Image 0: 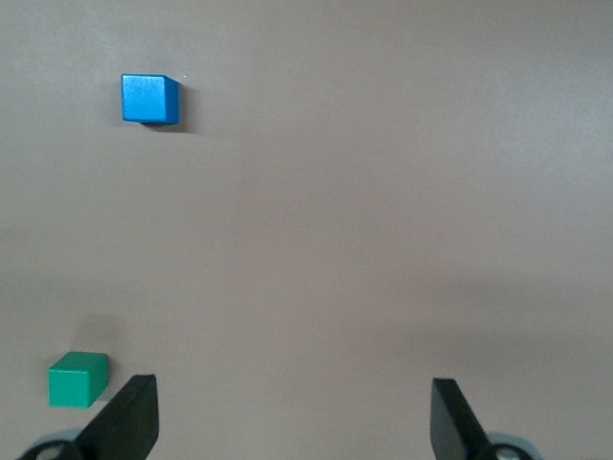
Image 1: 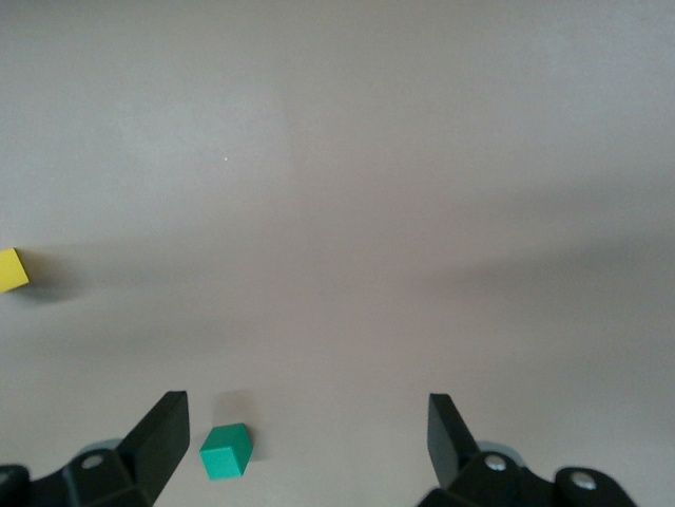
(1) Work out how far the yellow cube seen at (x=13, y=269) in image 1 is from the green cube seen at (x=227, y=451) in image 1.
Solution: It comes to 36.9 cm.
